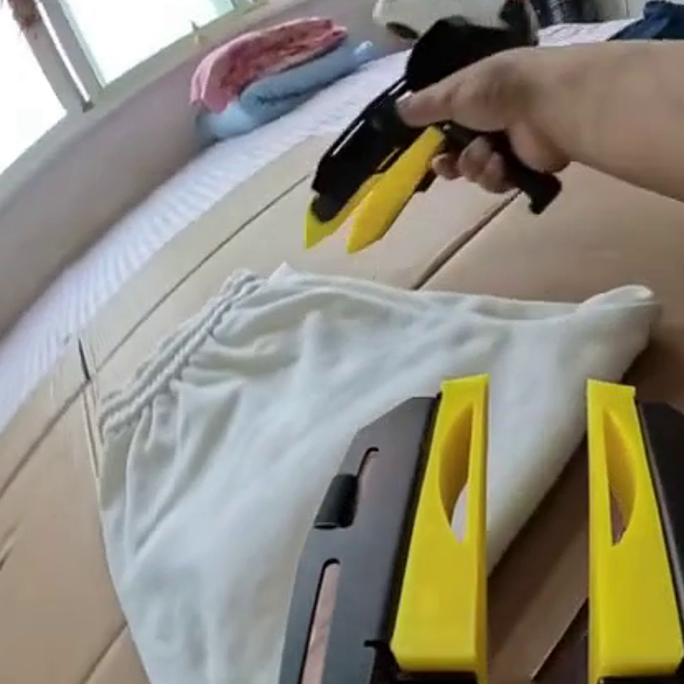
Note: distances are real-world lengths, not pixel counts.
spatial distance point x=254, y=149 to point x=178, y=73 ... 112 cm.
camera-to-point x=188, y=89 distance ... 246 cm.
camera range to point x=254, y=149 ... 181 cm.
